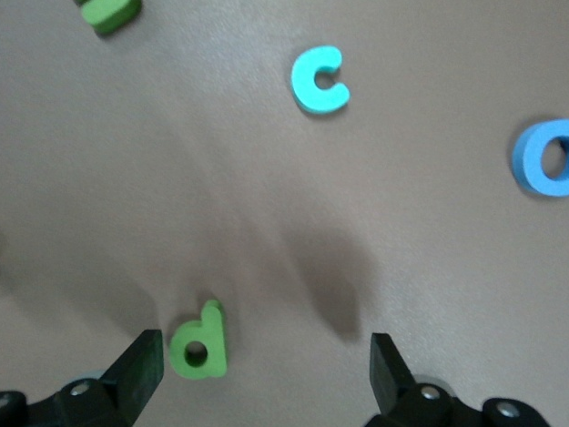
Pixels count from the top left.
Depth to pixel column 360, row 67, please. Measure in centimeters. It's roughly 14.7 centimeters from the lens.
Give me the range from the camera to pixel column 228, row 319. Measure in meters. Somewhere near 0.157 meters.
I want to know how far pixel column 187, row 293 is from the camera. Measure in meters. Somewhere near 0.155 meters.
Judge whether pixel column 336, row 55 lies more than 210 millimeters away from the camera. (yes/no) no
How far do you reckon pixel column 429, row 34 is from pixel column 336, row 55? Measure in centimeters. 4.3 centimeters or so.
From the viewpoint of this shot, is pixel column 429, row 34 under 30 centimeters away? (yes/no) yes
